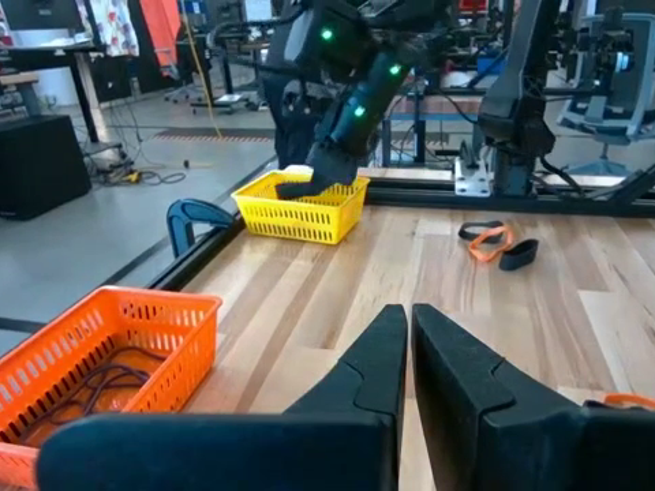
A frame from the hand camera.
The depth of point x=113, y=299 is 15 inches.
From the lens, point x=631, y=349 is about 13 inches away.
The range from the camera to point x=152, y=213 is 122 inches.
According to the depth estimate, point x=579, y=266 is 18 inches from the camera.
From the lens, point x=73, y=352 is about 14 inches away.
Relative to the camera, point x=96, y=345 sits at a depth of 15 inches.
